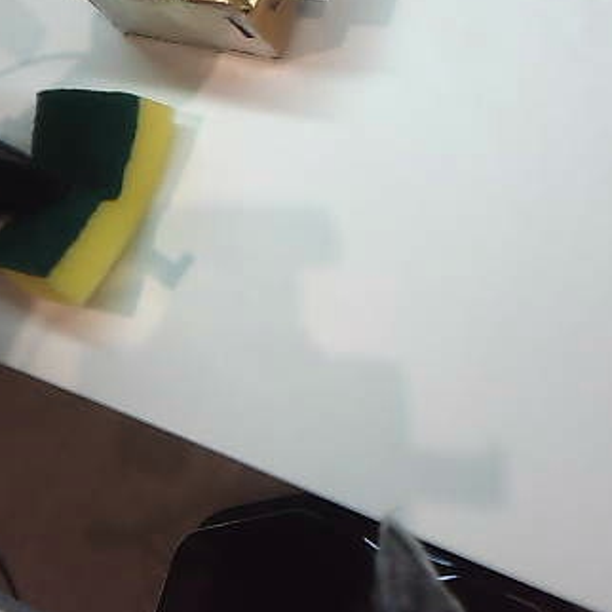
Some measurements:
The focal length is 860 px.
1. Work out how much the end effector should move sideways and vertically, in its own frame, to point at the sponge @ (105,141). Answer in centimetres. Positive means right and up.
[-6.7, -10.7]
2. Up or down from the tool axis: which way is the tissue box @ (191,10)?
down
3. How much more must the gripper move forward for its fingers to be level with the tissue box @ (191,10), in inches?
12.0
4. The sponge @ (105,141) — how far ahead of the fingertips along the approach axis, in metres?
0.295
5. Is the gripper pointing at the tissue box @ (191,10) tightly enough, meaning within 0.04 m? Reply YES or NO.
NO.
